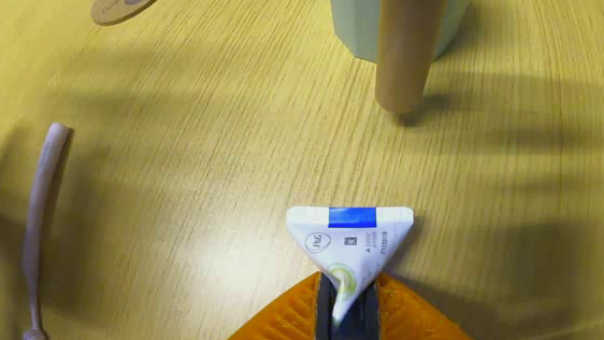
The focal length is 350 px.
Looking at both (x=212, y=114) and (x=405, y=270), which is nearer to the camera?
(x=405, y=270)

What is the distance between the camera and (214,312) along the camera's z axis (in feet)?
0.499

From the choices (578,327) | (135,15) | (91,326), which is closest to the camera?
(578,327)

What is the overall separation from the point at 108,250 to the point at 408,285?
162 millimetres

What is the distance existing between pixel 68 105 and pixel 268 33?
16.5 centimetres

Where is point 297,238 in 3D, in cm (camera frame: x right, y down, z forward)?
(-0.3, 3.4, 14.8)

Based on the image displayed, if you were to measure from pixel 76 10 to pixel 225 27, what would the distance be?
20.4 centimetres

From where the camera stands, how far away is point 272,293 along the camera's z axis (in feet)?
0.498

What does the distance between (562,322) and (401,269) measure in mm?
94

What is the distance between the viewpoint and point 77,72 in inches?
8.86

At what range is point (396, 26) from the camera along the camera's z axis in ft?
0.320

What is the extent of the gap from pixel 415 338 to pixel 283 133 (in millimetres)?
125

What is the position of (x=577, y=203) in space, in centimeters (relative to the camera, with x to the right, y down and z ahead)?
(14.1, 2.4, 13.6)

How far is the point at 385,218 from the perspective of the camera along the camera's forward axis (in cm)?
14.4

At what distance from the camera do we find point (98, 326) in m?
0.158

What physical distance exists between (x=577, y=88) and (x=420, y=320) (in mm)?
179

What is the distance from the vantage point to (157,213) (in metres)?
0.174

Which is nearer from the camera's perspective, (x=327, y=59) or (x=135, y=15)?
(x=327, y=59)

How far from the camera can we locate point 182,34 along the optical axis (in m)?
0.215

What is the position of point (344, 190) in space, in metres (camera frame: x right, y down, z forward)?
(0.020, 0.011, 0.162)

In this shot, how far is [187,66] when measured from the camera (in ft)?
0.670

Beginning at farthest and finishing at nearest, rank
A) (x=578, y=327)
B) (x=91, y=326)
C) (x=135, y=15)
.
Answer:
1. (x=135, y=15)
2. (x=91, y=326)
3. (x=578, y=327)

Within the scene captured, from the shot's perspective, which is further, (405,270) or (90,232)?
(90,232)
